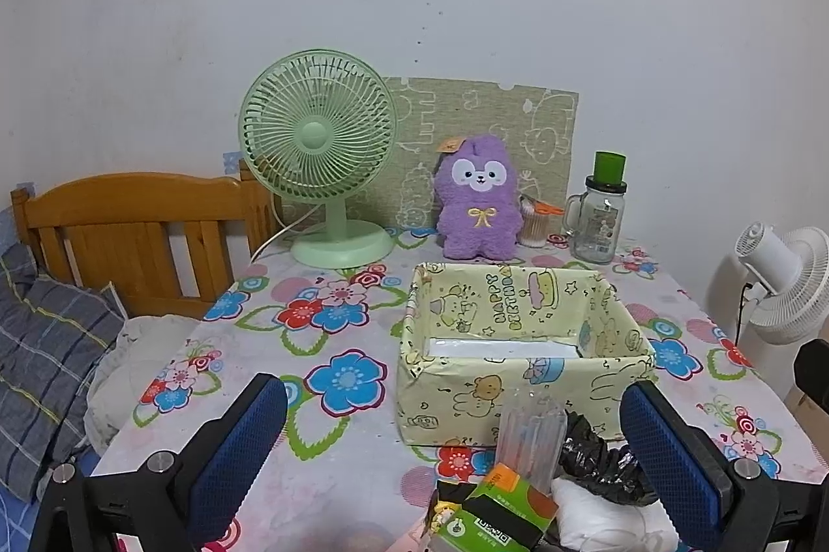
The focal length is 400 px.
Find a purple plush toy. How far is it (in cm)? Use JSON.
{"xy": [479, 205], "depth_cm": 63.2}
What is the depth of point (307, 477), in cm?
26.9
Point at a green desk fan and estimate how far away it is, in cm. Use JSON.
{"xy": [321, 153], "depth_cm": 48.4}
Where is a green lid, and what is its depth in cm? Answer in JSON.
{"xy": [610, 168], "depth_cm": 60.1}
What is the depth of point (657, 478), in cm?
7.9
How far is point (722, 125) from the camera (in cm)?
69.4
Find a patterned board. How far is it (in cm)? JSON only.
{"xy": [494, 120], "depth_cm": 69.7}
